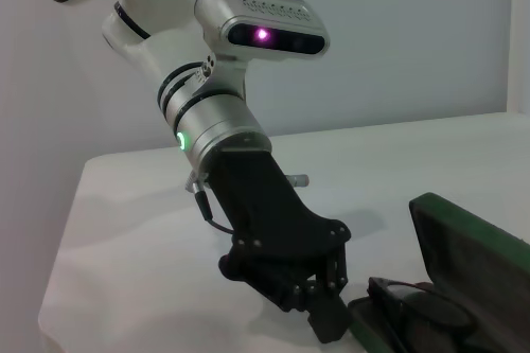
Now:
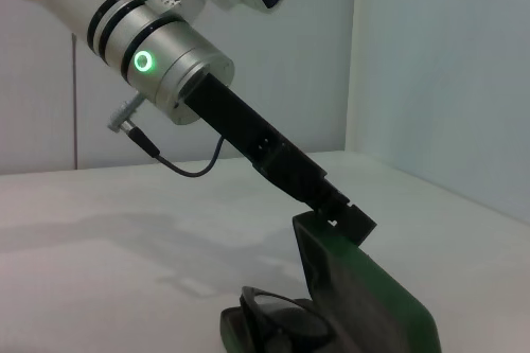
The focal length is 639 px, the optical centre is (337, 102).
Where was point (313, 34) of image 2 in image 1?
out of view
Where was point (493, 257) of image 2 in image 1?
out of view
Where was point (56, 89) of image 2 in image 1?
hidden
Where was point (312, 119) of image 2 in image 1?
[471, 80]
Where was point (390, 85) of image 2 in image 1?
out of view
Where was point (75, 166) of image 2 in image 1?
hidden
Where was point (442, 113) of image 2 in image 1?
out of view
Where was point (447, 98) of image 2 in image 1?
out of view
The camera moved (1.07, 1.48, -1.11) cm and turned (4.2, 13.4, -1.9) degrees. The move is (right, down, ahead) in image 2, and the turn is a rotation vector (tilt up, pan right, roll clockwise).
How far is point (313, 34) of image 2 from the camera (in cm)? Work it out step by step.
Same point in image 1: out of view, so can't triangulate
Estimated depth ~ 92.8 cm
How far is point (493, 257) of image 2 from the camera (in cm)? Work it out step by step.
Same point in image 1: out of view, so can't triangulate
Estimated depth ~ 59.9 cm
